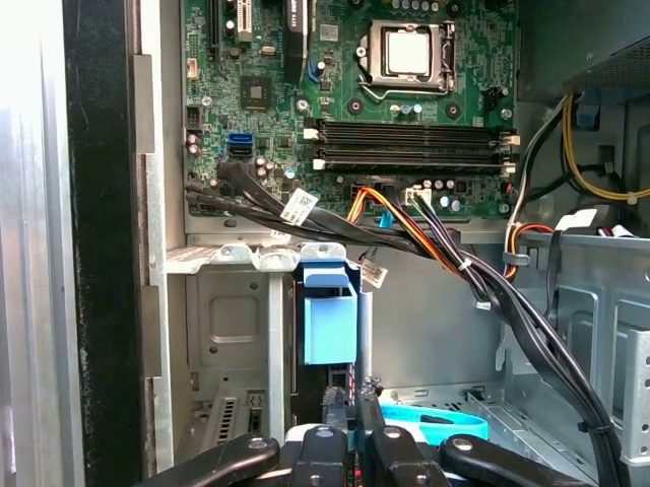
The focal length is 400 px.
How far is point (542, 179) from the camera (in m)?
0.33
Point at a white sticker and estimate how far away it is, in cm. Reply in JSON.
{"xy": [301, 203], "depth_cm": 22.0}
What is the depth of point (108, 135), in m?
0.12
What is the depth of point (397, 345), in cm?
33.1
